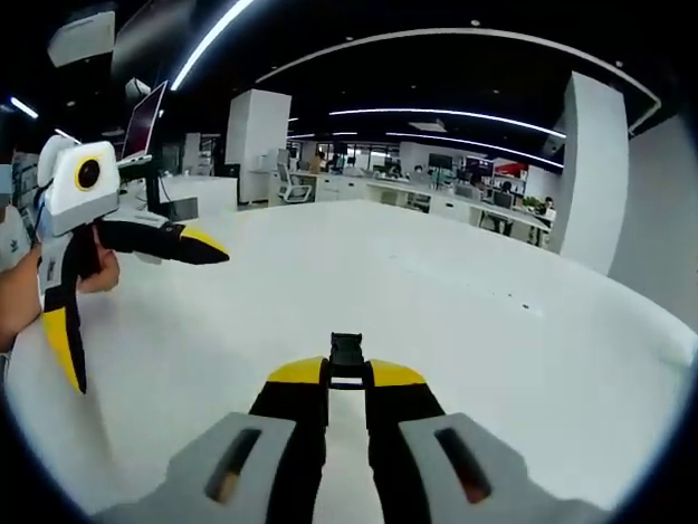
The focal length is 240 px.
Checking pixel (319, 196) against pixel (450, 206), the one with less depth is pixel (450, 206).
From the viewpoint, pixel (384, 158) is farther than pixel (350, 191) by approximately 6.6 feet.
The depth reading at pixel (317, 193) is 9.8 feet.
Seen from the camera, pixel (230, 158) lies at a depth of 13.7 feet.
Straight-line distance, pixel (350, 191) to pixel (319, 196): 1.6 feet.
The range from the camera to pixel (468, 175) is 14.5 feet.
